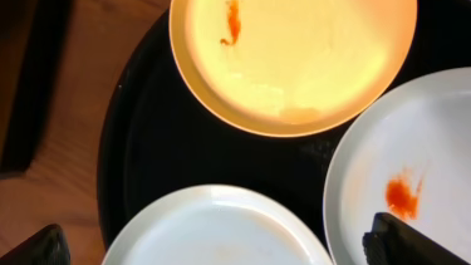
the tray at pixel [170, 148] left-right relation to gripper = Left.
side shift to align with the yellow plate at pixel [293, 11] = Right 65 mm.
the yellow plate depth along approach from the gripper tips = 248 mm.
the tray z-depth = 352 mm.
